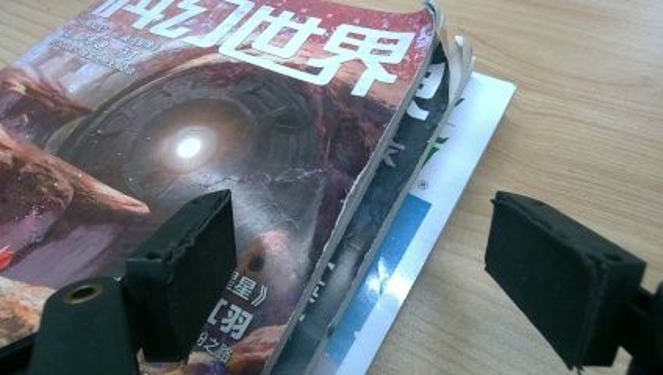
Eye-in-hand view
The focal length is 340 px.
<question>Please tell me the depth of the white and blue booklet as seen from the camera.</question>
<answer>about 104 mm</answer>
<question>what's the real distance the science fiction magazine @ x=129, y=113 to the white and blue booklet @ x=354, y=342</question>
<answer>about 125 mm</answer>
